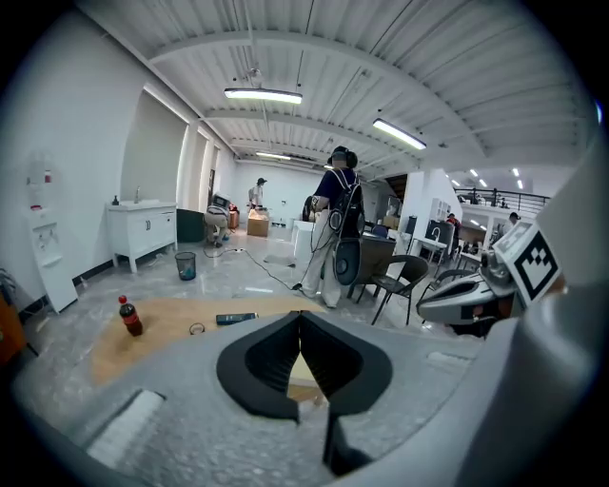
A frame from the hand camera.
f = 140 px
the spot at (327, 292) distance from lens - 143.4 centimeters
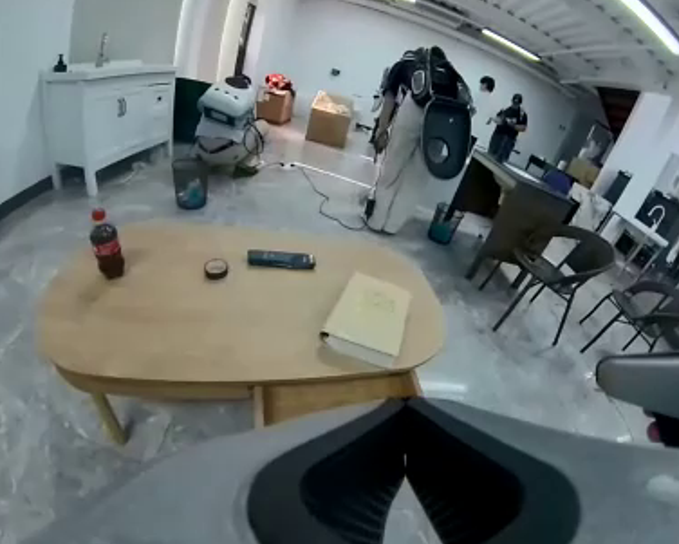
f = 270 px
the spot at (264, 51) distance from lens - 397.4 centimeters
